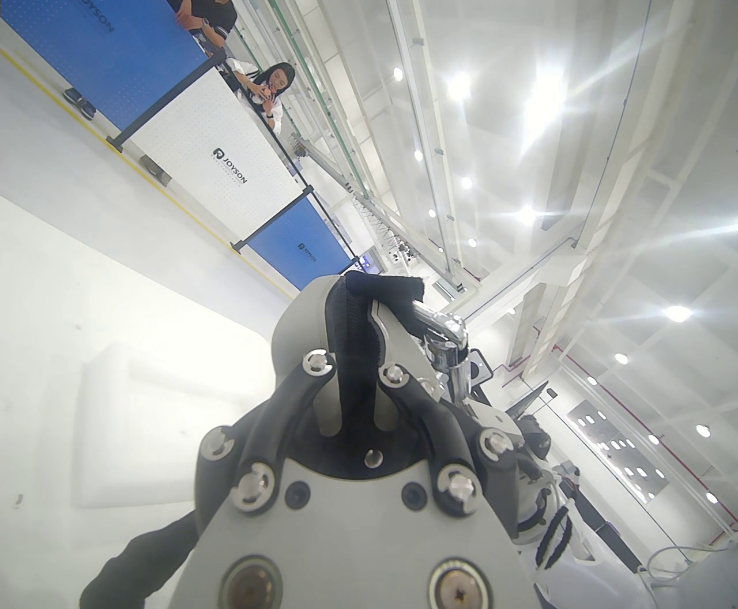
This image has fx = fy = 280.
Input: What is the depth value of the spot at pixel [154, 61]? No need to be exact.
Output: The camera is separated from the spot at pixel [154, 61] by 193cm.
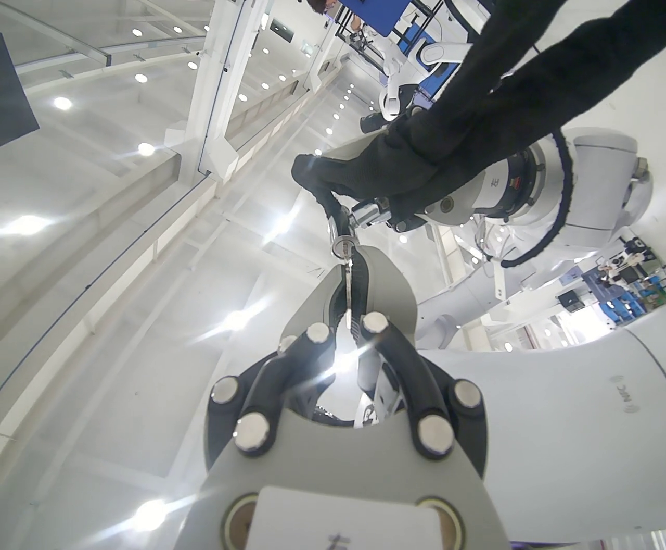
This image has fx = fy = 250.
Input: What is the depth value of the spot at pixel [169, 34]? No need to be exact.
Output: The camera is separated from the spot at pixel [169, 34] by 436cm.
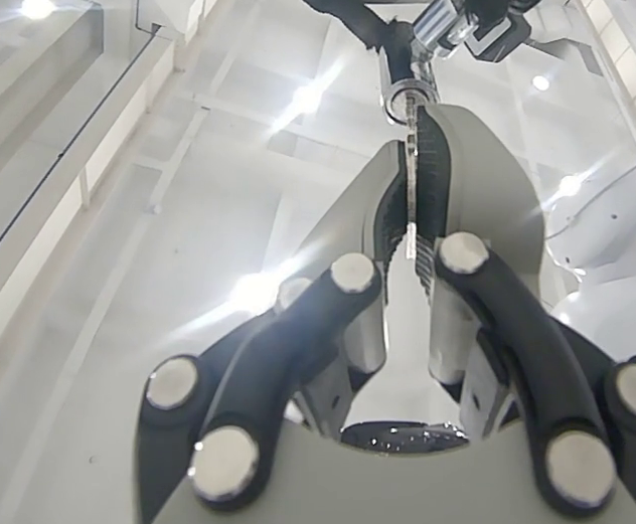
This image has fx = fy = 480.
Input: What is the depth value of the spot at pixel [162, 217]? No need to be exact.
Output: The camera is separated from the spot at pixel [162, 217] by 395cm.
